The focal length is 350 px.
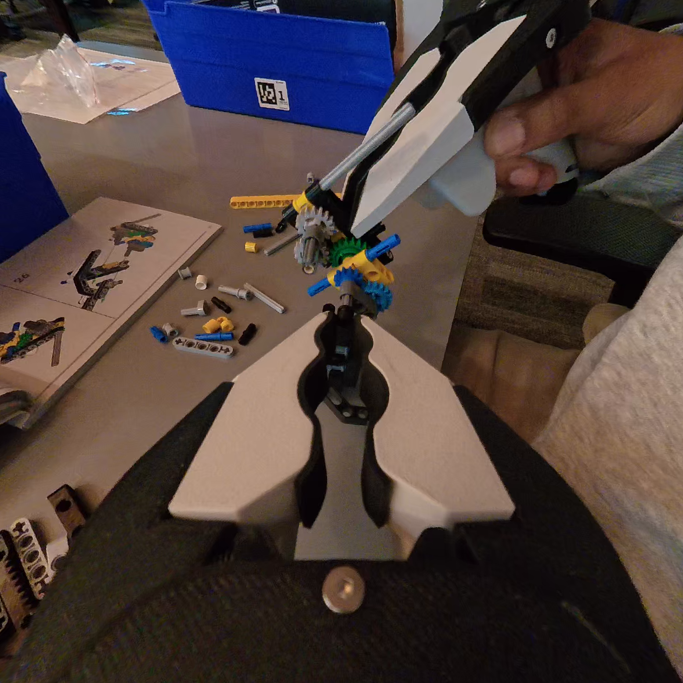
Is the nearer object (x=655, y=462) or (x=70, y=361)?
(x=655, y=462)

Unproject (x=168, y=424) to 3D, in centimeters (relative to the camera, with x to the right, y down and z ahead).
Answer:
(-9.4, 4.5, 19.4)

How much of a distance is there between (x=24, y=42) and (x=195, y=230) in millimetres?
4364

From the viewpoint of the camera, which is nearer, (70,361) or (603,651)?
(603,651)

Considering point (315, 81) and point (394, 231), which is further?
point (315, 81)

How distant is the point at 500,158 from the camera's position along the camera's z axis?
0.165m

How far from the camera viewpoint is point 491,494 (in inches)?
2.59

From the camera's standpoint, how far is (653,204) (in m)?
0.217

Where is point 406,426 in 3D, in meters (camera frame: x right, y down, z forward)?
(0.015, 0.020, 0.081)

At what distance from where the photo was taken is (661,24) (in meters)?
1.167

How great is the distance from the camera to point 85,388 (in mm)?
208

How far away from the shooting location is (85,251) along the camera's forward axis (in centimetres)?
28.2

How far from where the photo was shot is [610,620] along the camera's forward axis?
49 millimetres

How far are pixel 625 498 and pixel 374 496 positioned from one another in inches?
3.80

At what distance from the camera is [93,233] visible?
0.297 meters

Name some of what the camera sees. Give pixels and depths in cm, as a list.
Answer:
- blue bin (275,54): 39.0 cm
- small lego gear assembly (346,262): 16.4 cm
- open instruction booklet (65,291): 25.2 cm
- yellow beam (261,202): 32.7 cm
- long grey axle (366,150): 15.3 cm
- grey table (147,164): 37.7 cm

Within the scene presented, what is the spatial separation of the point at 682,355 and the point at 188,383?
9.59 inches

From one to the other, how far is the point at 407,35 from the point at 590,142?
0.980 ft
